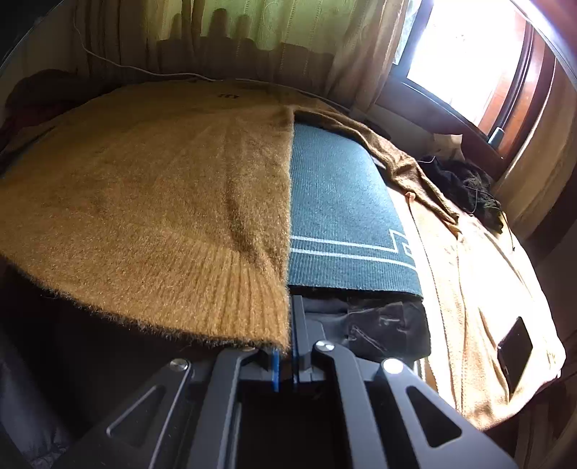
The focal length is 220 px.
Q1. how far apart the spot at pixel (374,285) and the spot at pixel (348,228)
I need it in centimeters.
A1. 5.0cm

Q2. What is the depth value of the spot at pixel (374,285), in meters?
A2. 0.127m

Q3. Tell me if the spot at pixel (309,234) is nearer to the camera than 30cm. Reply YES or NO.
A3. YES

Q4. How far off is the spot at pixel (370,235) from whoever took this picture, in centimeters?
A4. 15.9cm

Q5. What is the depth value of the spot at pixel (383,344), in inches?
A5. 4.2in

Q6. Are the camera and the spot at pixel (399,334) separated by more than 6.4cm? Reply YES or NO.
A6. YES

